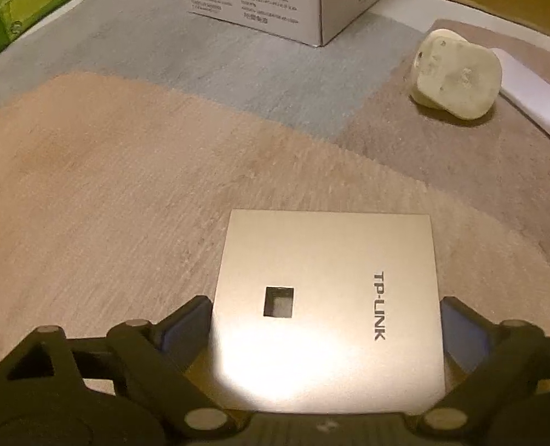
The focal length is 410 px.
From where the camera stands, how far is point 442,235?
17.6cm

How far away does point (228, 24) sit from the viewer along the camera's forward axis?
293 millimetres

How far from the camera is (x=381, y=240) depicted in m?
0.156

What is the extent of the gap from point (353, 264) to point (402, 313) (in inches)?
1.05

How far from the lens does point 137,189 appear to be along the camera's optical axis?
8.20 inches

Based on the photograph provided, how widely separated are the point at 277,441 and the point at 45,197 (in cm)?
21.2

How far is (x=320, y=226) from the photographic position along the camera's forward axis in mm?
163

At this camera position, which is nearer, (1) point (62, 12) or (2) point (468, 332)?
(2) point (468, 332)

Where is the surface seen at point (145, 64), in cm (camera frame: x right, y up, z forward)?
(-9.7, 11.4, 27.4)

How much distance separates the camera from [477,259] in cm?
16.7

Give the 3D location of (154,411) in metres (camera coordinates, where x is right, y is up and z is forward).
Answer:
(-0.023, -0.035, 0.068)

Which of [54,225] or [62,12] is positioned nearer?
[54,225]

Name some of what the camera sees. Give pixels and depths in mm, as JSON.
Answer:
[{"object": "beige mat", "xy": [118, 184], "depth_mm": 212}, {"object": "gold TP-LINK panel", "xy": [330, 304], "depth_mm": 144}]

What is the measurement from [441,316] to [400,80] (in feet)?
0.534

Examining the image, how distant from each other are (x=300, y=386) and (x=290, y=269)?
0.044 metres

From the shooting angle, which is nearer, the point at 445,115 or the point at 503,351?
the point at 503,351

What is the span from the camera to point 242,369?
0.134m

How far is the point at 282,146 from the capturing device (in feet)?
0.705
